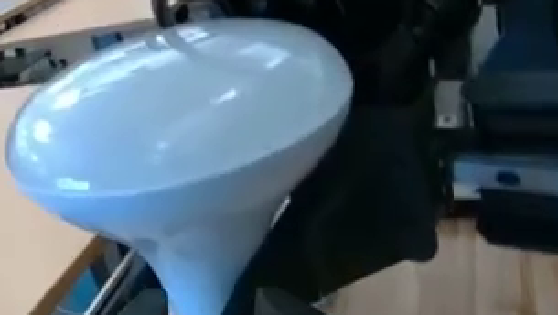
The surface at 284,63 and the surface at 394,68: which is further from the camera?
the surface at 394,68
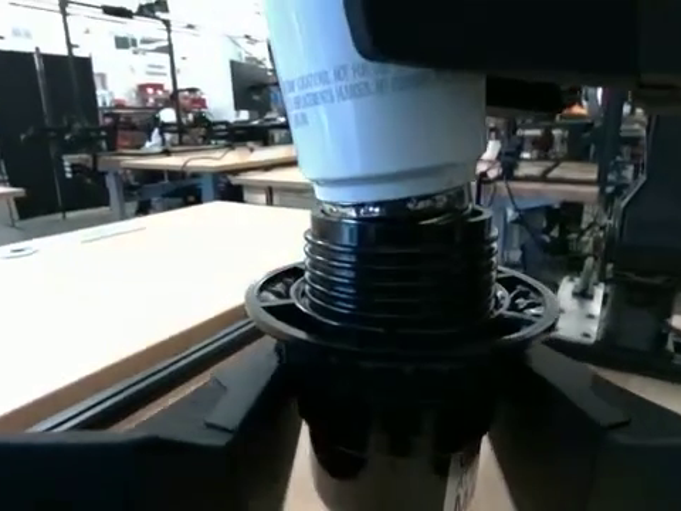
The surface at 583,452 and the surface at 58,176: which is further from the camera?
the surface at 58,176
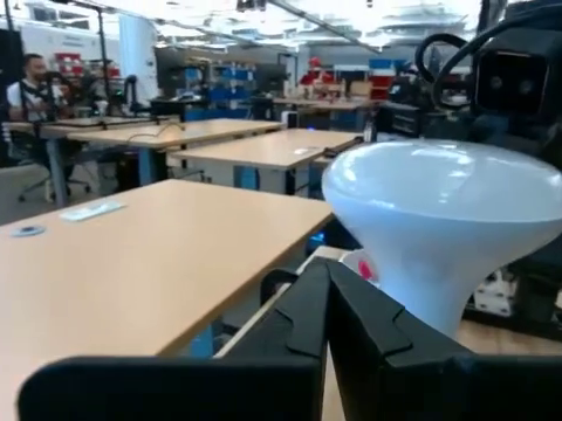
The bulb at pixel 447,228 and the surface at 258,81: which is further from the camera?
the surface at 258,81
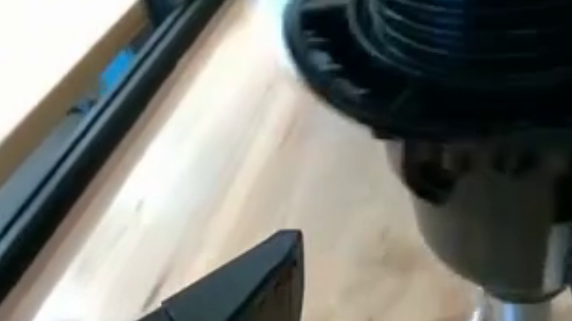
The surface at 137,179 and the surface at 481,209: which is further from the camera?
the surface at 137,179
